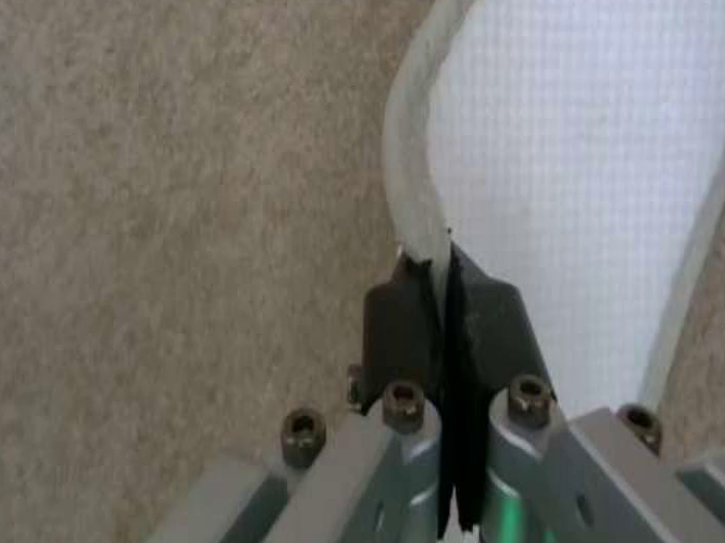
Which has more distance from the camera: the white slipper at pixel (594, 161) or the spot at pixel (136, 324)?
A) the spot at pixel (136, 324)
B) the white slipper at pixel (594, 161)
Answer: A) the spot at pixel (136, 324)
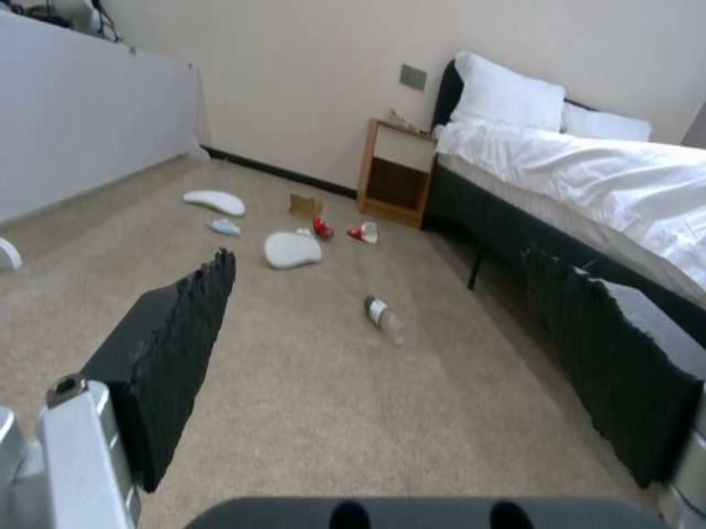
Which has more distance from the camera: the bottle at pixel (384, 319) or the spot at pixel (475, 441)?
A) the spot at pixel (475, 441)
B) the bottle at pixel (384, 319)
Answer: B) the bottle at pixel (384, 319)
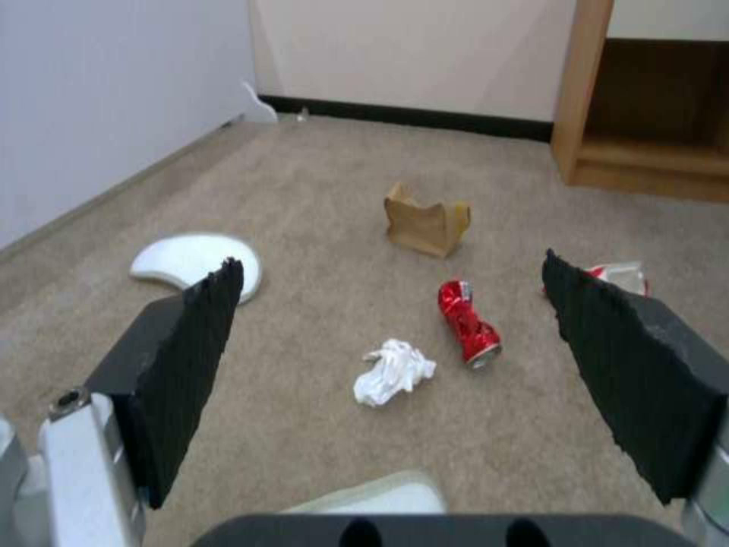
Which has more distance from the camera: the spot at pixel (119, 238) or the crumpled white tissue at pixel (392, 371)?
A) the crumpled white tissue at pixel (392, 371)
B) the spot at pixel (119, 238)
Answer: B) the spot at pixel (119, 238)
